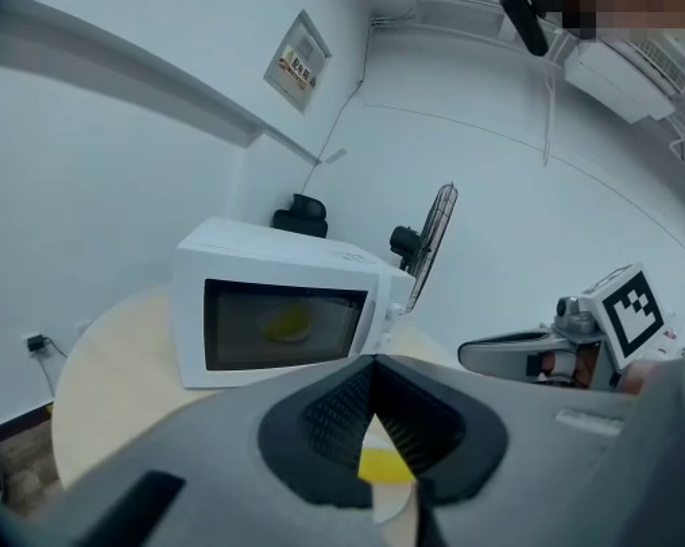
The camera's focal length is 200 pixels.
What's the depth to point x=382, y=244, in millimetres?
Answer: Somewhere near 1585 mm.
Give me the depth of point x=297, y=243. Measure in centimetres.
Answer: Depth: 43.8 cm.
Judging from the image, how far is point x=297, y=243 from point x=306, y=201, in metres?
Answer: Roughly 1.164 m in a straight line.
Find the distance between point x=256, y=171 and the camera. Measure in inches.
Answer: 45.4 in.
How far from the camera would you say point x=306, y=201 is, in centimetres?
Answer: That's 148.5 cm.
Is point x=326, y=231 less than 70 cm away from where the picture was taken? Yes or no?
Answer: No
